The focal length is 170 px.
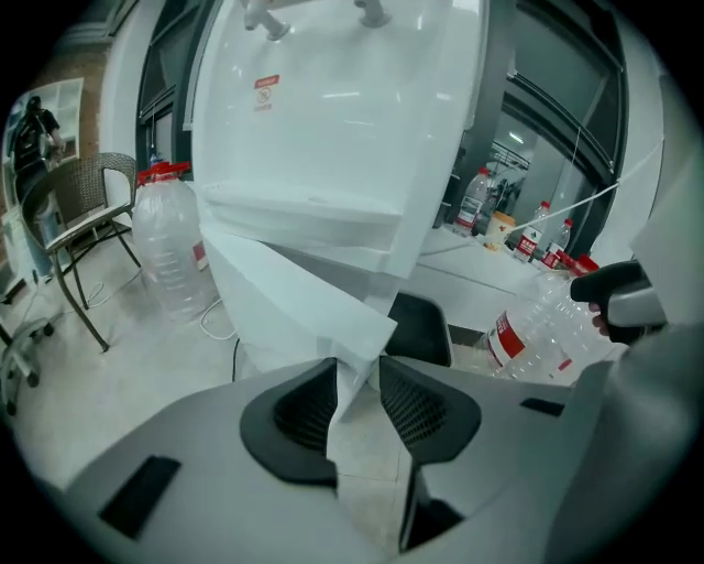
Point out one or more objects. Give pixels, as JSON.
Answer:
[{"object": "chair", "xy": [89, 221]}, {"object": "full jug", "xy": [166, 243]}]

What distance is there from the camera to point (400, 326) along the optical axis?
0.462m

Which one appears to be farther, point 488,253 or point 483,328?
point 483,328

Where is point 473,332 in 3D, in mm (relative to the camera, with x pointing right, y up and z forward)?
(451, -196, 530)

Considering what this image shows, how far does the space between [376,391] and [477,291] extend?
0.432 metres

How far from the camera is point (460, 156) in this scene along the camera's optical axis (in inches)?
14.24

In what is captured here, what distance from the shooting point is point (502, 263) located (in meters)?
0.429

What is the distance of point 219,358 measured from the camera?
0.416 meters

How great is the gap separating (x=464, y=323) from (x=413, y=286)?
251mm

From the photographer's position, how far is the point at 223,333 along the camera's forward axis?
48.6 centimetres

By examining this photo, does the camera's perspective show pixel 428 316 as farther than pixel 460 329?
No

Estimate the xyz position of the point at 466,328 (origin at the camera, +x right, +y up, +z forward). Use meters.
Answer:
(0.416, -0.179, 0.527)

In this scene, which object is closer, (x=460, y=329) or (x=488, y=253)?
(x=488, y=253)

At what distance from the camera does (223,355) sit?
42.6 cm

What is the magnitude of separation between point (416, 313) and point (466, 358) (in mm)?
330

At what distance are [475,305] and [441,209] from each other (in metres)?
0.332

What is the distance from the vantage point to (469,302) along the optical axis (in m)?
0.480

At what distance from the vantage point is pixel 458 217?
0.462 metres
